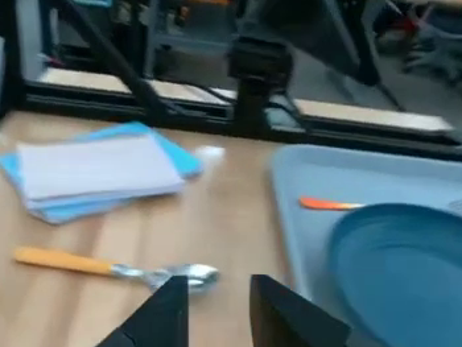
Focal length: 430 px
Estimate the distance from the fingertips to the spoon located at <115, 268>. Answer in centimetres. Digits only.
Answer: 28.8
